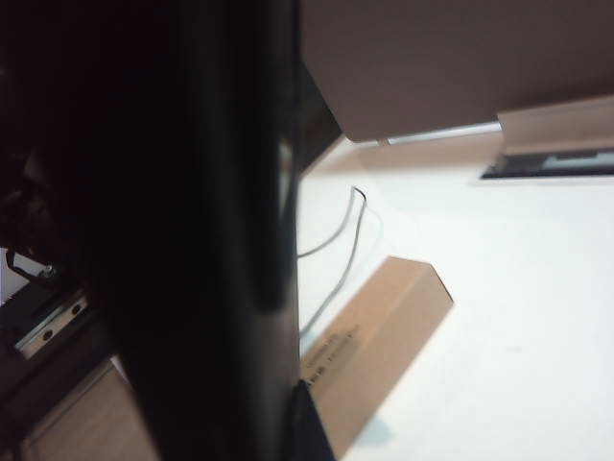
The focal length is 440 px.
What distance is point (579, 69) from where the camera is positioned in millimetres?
584

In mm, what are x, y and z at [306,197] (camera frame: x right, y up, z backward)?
(-14, 75, -1029)

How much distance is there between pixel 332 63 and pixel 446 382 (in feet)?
2.21

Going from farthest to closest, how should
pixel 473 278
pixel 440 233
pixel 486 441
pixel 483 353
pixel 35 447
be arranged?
pixel 35 447, pixel 440 233, pixel 473 278, pixel 483 353, pixel 486 441

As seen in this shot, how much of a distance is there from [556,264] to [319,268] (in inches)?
14.37

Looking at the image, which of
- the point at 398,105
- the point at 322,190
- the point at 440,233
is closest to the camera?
the point at 440,233

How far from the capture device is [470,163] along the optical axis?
74.3cm

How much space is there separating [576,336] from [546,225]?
6.80 inches

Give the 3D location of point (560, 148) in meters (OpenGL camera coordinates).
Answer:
(0.360, 0.117, -0.636)

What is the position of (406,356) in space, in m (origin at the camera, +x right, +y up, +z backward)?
(0.100, -0.136, -0.467)

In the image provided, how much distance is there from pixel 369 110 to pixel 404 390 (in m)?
0.63

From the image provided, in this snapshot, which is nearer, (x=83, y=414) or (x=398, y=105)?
(x=398, y=105)

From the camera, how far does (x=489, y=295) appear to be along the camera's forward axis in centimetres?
49.2

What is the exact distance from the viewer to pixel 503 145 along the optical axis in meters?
0.73

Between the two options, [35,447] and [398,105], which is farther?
[35,447]

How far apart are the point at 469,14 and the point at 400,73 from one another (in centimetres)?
17.8

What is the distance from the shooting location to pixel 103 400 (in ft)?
7.90

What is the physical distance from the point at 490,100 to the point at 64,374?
9.093 feet

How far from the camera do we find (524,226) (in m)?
0.55

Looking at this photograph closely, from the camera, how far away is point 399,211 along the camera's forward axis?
74.4 centimetres

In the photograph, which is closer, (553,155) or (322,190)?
(553,155)

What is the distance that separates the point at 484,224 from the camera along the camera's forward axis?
1.957 ft

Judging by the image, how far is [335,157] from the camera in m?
1.15
